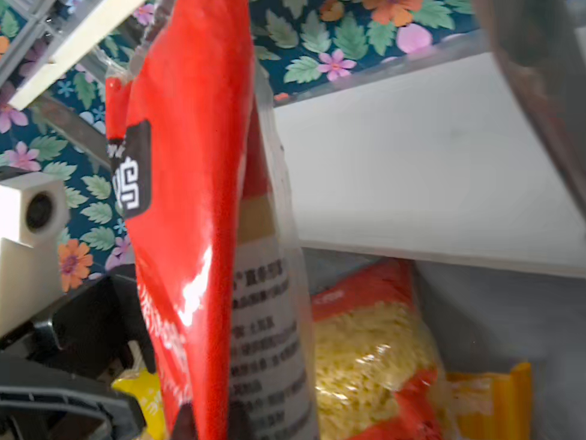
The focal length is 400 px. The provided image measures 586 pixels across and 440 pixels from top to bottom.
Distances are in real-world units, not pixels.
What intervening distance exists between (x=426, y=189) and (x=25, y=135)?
0.751 metres

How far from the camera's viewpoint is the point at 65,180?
2.581ft

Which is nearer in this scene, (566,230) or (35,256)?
(35,256)

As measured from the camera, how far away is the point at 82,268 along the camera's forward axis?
0.814 metres

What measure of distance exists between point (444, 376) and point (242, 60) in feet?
0.903

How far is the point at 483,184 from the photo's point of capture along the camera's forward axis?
1.154ft

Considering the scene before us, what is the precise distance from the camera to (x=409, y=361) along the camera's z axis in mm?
308

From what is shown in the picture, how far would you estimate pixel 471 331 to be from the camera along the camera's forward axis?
14.56 inches

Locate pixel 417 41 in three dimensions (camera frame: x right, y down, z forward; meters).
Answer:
(0.167, -0.235, 0.597)

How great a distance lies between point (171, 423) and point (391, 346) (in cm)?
25.6

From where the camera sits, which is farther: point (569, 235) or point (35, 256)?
point (569, 235)

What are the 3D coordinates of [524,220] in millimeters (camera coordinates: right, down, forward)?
(155, -2, 321)

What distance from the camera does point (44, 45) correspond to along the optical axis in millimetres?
748

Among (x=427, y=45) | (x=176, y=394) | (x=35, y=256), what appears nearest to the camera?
(x=176, y=394)

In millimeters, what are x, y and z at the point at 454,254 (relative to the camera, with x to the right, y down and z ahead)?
(115, 22, 337)

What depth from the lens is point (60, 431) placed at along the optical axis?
0.532 feet

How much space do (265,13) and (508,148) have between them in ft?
1.370

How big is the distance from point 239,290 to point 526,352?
0.321 m

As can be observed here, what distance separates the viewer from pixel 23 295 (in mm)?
206

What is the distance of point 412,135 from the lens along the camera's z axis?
418 mm

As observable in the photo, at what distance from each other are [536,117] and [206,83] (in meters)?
0.177

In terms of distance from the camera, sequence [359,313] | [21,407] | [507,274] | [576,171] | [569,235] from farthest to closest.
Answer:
1. [507,274]
2. [359,313]
3. [569,235]
4. [576,171]
5. [21,407]

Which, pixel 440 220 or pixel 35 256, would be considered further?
pixel 440 220
